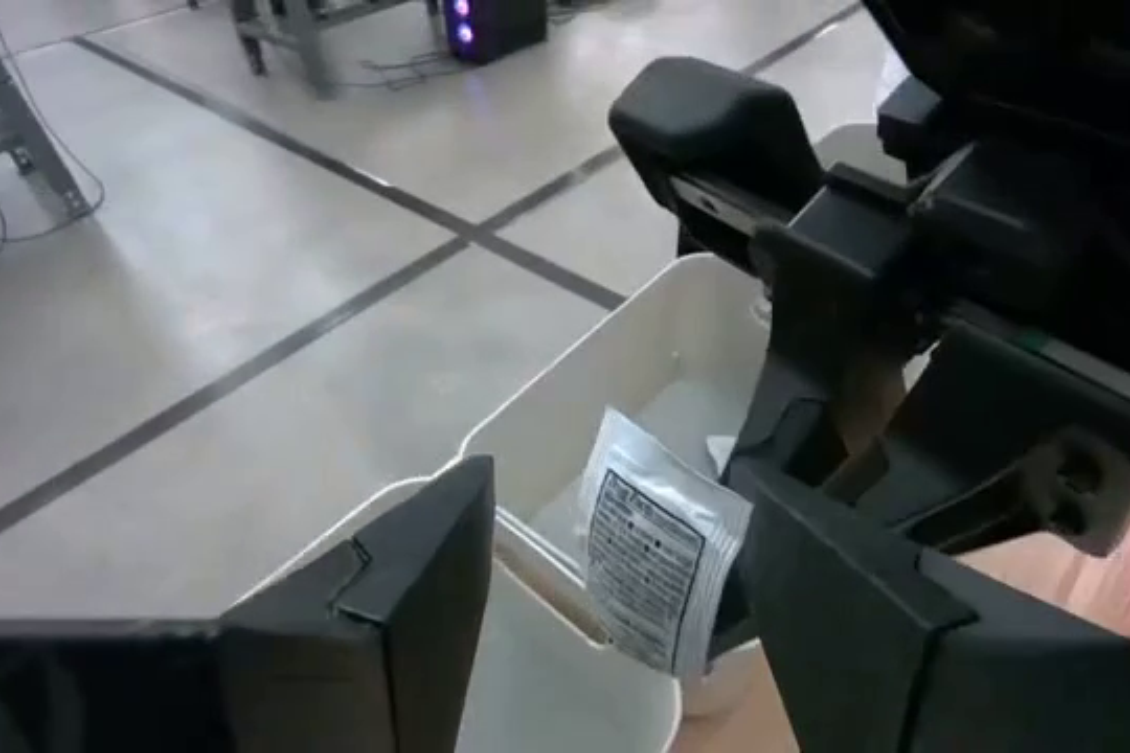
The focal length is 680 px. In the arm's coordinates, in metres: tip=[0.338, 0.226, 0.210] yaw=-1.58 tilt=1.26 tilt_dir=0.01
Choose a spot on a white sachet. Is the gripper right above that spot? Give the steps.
White sachet: at (649, 549)
Where the gripper would land: (621, 502)
Error right in the picture ~ 0.004 m
Error up in the picture ~ -0.005 m
Picture right, in the arm's axes = (cos(yaw), sin(yaw)) = (cos(-1.58), sin(-1.58)) = (-0.009, -1.000)
Picture up, in the arm's axes = (-sin(yaw), cos(yaw)) = (1.000, -0.009)
Move = error right * picture right + error up * picture up = 0.004 * (-0.009, -1.000) + (-0.005) * (1.000, -0.009) = (-0.005, -0.004) m
New position = tip + move = (0.338, 0.226) + (-0.005, -0.004) = (0.333, 0.222) m
Distance to move = sqrt((-0.005)**2 + (-0.004)**2) = 0.006 m
Lined up (within 0.02 m)? 0.006 < 0.02, so yes
